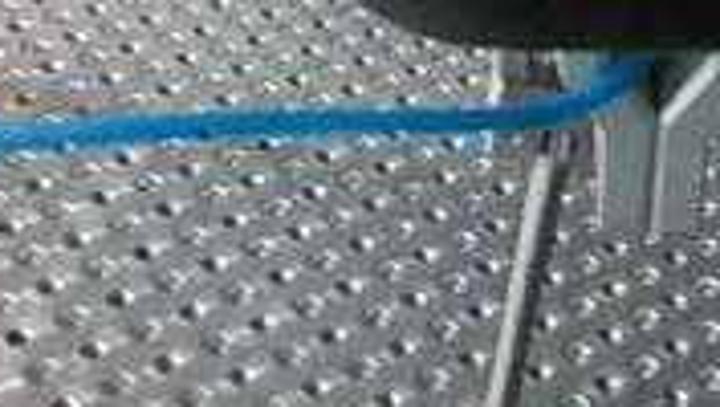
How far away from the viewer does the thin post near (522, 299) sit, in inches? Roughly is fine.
About 12 inches
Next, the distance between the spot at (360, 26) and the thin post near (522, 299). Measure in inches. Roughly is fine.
About 9 inches
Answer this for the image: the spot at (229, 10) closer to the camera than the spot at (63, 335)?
No
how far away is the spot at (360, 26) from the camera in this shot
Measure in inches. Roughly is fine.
About 19 inches
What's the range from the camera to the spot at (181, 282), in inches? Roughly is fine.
About 15 inches
